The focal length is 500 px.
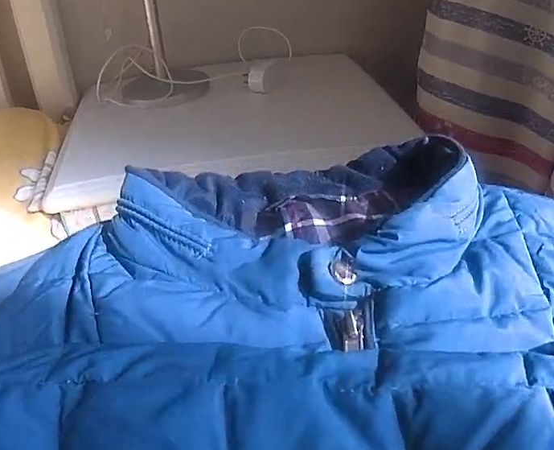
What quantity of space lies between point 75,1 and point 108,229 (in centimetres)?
73.3

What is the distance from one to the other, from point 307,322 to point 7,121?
771 millimetres

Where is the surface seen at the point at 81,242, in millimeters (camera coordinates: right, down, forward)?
(-97, 7, 236)

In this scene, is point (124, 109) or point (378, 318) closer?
point (378, 318)

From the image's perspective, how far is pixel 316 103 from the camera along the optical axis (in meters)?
0.74

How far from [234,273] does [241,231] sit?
0.04 metres

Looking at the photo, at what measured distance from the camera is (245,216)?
0.26m

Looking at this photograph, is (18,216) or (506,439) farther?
(18,216)

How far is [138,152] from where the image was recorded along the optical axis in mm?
648

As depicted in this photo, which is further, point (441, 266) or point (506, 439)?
point (441, 266)

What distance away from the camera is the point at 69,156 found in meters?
0.66

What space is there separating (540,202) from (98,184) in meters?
0.50

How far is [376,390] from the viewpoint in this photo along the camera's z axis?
133 mm

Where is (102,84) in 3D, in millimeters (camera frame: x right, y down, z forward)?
(-312, -271, 860)

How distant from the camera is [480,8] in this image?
2.008ft

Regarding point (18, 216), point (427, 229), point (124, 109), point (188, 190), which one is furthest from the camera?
point (124, 109)

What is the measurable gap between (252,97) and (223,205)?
1.754 ft

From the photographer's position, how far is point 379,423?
0.12 meters

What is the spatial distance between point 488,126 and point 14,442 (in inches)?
28.03

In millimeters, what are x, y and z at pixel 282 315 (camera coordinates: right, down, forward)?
(2, 36, 197)

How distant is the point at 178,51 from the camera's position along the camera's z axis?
87.8cm

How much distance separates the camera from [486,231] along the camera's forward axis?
23.5 cm

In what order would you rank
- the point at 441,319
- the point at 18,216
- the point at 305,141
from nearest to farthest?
the point at 441,319 → the point at 18,216 → the point at 305,141
